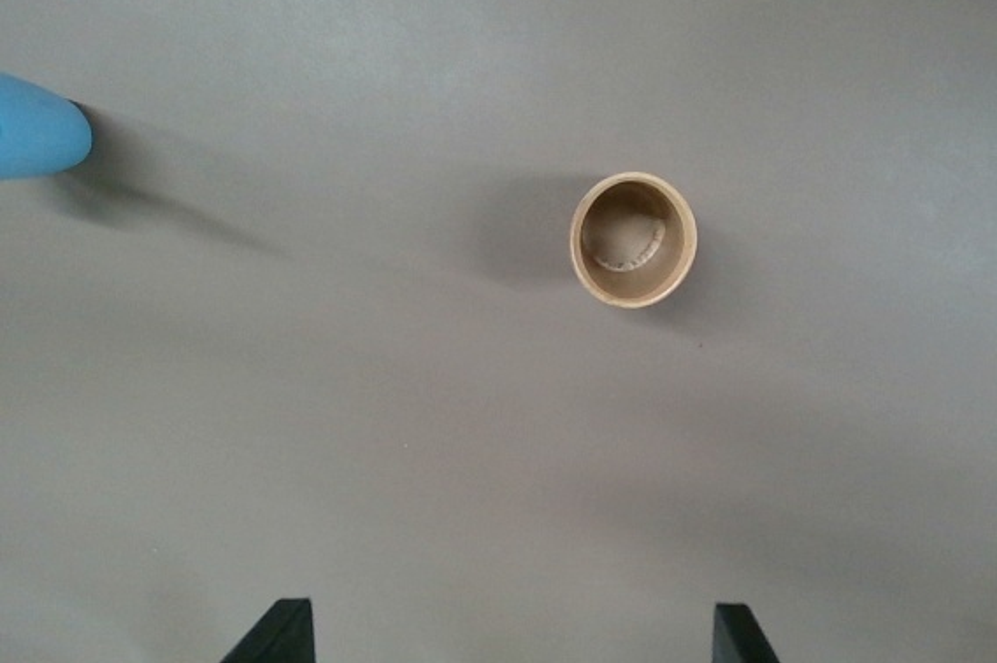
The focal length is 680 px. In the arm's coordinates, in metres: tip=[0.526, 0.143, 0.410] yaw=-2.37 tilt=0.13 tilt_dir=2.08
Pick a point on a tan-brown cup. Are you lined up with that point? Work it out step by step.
Tan-brown cup: at (634, 232)
Spot straight below the gripper: (564, 325)
Error right in the picture ≈ 0.056 m
Error up in the picture ≈ 0.076 m
Picture right, in the arm's axes = (cos(yaw), sin(yaw)) = (cos(-2.37), sin(-2.37)) = (-0.717, -0.697)
Picture up, in the arm's axes = (-sin(yaw), cos(yaw)) = (0.697, -0.717)
Move = error right × picture right + error up × picture up = 0.056 × (-0.717, -0.697) + 0.076 × (0.697, -0.717) = (0.013, -0.094) m
New position = tip + move = (0.526, 0.143) + (0.013, -0.094) = (0.539, 0.049) m
Length of the move = √(0.013² + (-0.094)²) = 0.095 m
Lined up (within 0.02 m)? 0.095 ≥ 0.02, so no
